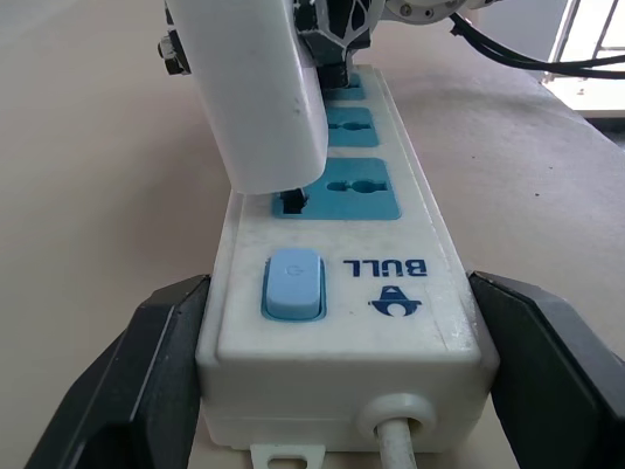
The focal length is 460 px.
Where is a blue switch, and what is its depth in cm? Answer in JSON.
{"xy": [293, 284], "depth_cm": 9.3}
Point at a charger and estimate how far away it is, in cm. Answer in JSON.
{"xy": [254, 87], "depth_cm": 9.2}
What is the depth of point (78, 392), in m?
0.06
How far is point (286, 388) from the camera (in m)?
0.09
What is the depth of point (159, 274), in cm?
14.6
